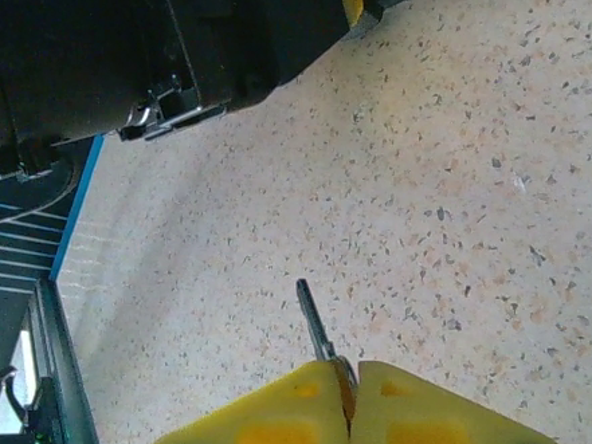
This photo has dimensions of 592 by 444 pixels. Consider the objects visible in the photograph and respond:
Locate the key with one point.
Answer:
(316, 323)

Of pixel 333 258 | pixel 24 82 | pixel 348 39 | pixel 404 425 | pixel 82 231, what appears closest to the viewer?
pixel 404 425

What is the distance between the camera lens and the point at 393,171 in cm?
20.6

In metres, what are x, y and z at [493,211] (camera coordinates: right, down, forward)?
(0.063, -0.003, 0.163)

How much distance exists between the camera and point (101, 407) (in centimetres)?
42.4

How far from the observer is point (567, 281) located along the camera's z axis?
139mm

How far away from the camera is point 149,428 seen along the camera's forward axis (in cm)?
34.3

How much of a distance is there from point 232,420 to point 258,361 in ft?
0.62

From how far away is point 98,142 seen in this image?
70.5 cm

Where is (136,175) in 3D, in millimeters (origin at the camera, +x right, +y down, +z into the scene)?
(-144, -43, 491)

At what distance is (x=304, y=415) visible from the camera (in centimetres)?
7.3

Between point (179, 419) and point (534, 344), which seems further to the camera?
point (179, 419)

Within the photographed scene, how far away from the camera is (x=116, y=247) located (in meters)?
0.49

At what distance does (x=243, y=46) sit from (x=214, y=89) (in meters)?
0.03

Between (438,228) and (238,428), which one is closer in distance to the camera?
(238,428)

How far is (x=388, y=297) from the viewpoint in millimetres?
194

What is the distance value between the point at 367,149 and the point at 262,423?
164mm

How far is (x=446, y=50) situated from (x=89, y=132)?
130 mm
